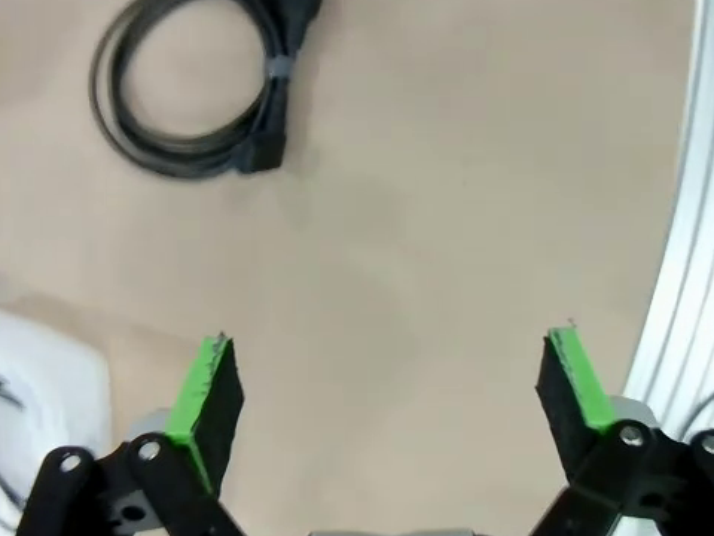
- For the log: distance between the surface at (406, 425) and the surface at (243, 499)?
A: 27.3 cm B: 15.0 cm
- B: 15.0 cm
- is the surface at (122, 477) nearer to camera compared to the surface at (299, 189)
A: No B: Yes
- B: Yes
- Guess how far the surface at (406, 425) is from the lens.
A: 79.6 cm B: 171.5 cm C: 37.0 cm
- C: 37.0 cm
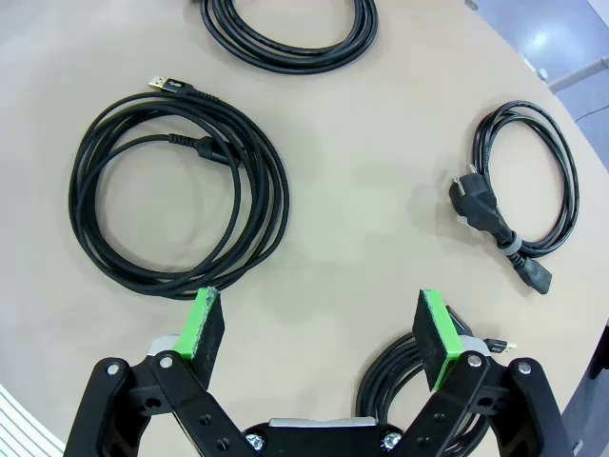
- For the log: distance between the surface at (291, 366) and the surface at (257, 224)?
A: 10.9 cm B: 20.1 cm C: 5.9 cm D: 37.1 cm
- A: 10.9 cm
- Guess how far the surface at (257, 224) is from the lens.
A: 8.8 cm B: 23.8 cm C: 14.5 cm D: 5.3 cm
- B: 23.8 cm
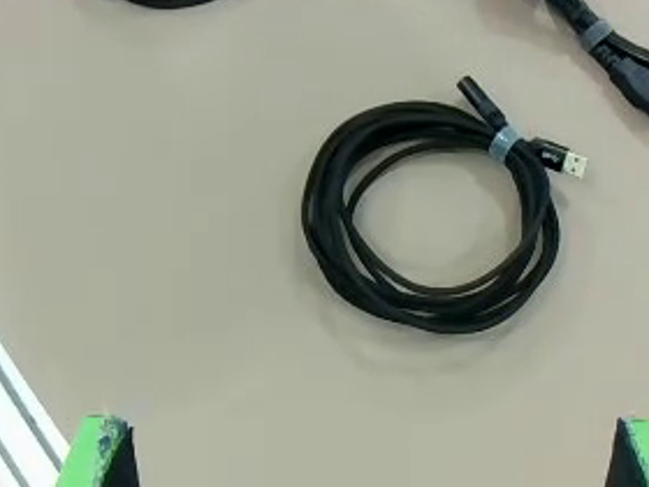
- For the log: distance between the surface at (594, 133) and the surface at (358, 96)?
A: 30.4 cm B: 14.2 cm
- B: 14.2 cm
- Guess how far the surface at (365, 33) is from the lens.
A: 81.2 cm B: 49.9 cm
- B: 49.9 cm
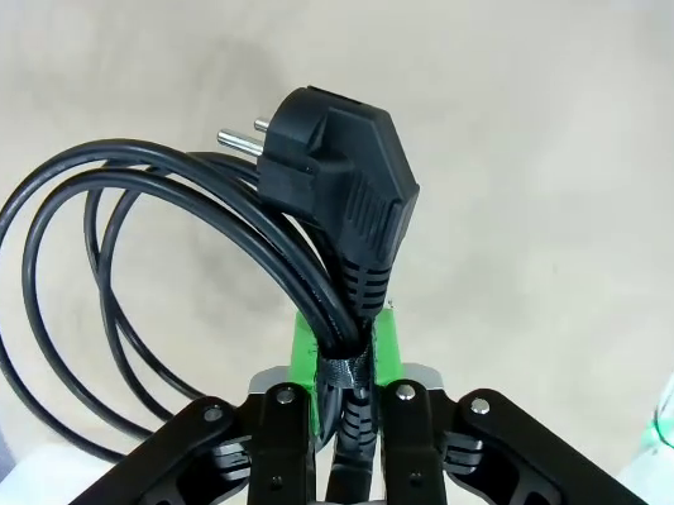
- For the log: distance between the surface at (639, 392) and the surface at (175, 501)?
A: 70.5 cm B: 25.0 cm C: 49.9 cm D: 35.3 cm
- D: 35.3 cm
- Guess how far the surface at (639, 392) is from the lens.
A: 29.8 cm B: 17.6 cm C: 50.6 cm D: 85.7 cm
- A: 29.8 cm
